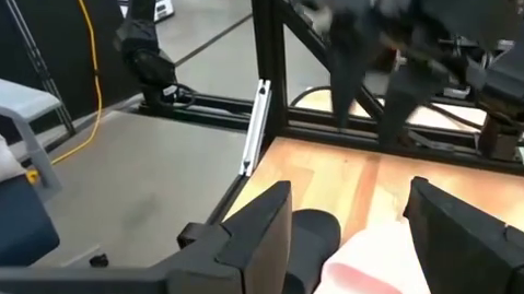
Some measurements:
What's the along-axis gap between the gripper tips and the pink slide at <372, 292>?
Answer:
18.3 cm
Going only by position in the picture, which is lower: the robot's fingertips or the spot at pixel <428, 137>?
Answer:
the robot's fingertips
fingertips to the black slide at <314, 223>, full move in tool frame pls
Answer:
left by 1.1 cm, down by 19.7 cm, forward by 26.9 cm
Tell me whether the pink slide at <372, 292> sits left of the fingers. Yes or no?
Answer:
no
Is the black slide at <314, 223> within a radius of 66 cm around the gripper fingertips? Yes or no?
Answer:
yes
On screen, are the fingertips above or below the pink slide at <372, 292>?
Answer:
above
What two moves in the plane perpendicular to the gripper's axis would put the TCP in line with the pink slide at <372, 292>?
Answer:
right by 4.8 cm, down by 22.1 cm
